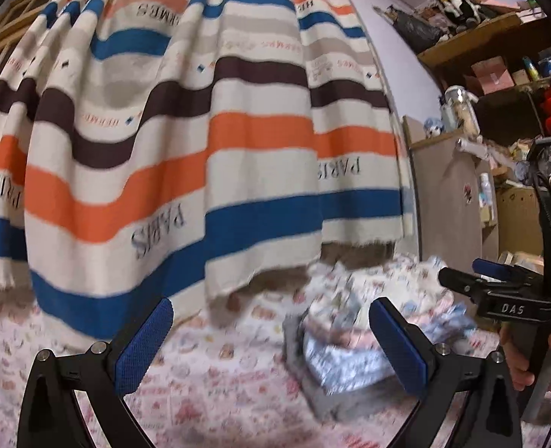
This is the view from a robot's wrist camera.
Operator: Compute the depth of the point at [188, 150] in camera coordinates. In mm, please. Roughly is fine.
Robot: 354 millimeters
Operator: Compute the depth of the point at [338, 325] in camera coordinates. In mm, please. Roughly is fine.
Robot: 264 millimeters
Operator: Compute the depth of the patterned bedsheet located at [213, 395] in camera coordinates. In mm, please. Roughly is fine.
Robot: 284 millimeters
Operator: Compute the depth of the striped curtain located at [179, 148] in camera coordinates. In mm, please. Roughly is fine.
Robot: 337 millimeters
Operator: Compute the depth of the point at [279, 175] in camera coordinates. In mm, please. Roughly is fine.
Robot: 356 millimeters
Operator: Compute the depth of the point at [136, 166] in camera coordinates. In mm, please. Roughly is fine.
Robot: 253 millimeters
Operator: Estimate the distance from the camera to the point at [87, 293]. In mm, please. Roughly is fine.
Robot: 224 millimeters
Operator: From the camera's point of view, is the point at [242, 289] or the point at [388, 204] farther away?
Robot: the point at [388, 204]
